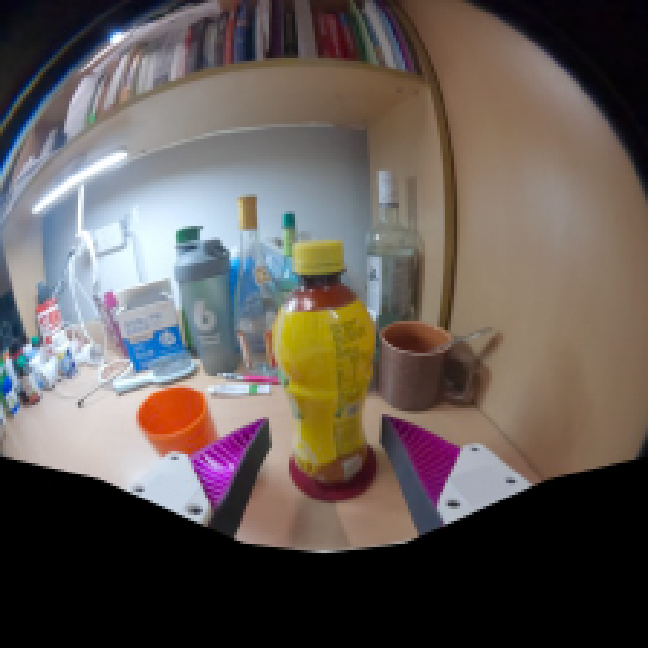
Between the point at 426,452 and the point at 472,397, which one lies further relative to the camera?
the point at 472,397

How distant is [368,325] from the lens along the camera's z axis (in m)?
0.14

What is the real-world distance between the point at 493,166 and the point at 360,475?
14.90 inches

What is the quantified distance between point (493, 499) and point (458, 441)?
24.0 cm

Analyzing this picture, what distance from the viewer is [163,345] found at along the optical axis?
0.41m

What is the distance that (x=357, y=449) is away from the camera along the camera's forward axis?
18.3cm

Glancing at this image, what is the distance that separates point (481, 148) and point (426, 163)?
0.340ft

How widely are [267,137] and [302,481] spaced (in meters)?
0.69

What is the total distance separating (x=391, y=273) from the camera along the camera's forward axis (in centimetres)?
37.1

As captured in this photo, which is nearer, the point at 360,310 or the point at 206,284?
the point at 360,310

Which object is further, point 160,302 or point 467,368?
point 160,302

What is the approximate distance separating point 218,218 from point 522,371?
678 millimetres

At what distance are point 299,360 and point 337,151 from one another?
0.60 meters

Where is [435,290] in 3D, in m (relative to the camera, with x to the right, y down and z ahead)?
(0.165, -0.048, 0.354)

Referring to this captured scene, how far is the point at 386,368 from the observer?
317mm

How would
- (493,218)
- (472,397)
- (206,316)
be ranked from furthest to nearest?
(206,316), (472,397), (493,218)

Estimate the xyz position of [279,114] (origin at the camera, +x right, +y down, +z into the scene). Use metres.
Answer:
(-0.091, -0.408, 0.359)

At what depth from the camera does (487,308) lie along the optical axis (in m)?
0.27

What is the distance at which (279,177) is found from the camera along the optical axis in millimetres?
541

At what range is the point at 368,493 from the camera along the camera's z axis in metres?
0.20

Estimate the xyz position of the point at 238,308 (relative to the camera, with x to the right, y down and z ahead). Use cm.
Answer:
(-13.3, -2.2, 37.2)

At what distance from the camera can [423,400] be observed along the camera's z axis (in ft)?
1.00

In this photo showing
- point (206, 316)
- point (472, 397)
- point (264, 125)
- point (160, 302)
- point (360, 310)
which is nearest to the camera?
point (360, 310)
